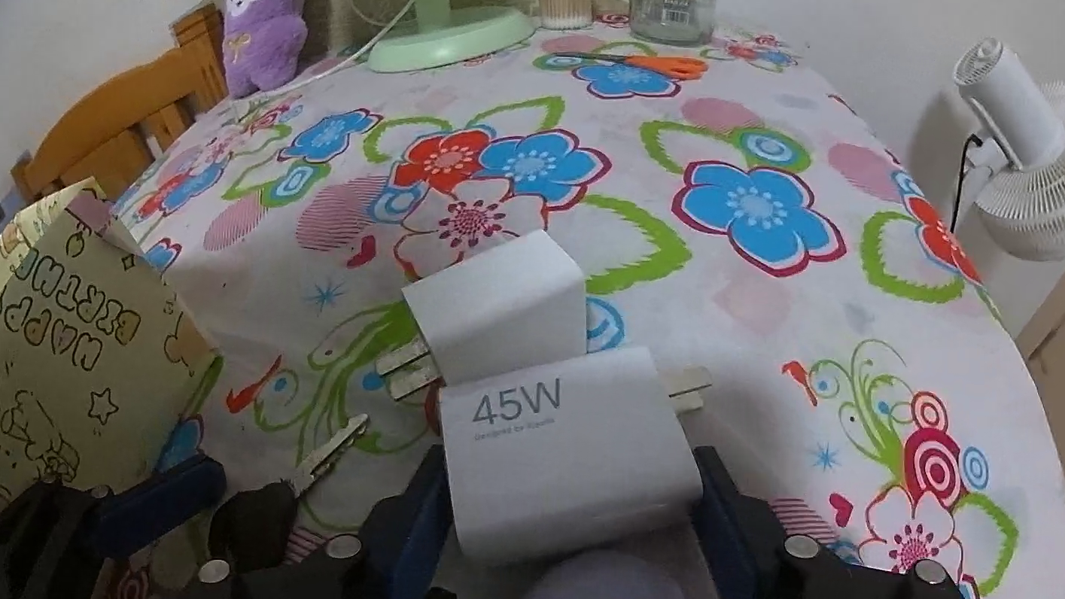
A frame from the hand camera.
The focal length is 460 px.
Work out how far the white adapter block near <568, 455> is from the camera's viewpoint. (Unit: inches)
Depth: 4.0 inches.

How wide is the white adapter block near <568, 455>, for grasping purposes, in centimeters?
Best guess: 5.5 centimeters.

